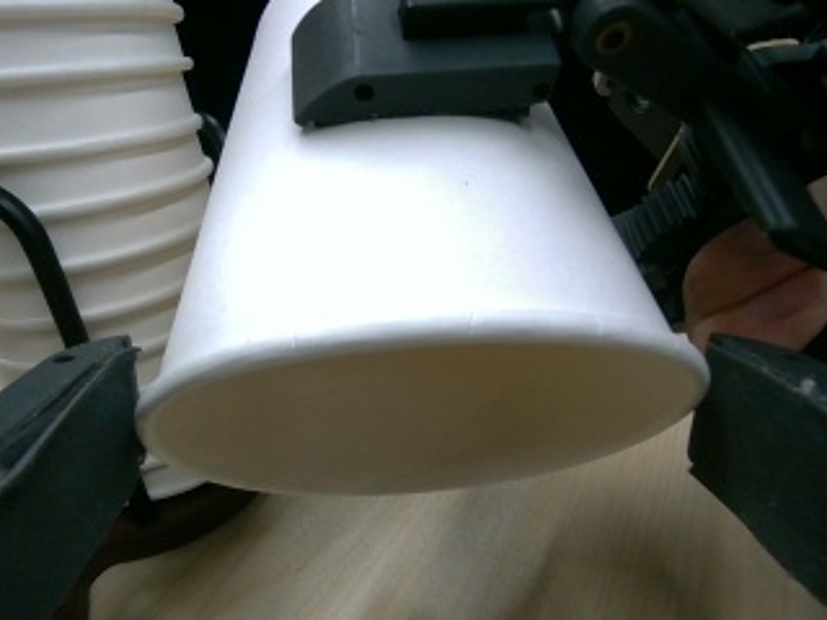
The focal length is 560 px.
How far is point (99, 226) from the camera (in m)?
0.147
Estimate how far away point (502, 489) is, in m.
0.206
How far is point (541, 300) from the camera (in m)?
0.060
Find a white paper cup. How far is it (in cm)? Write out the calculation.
Location: (6, 114)
Opposite edges: (21, 73), (27, 153)
Apparent size = √((27 - 21)² + (153 - 73)²) = 80 px
Physical size ≈ 1.8 cm
Depth = focal length × physical size / apparent size = 560 × 1.8 / 80 = 12.6 cm
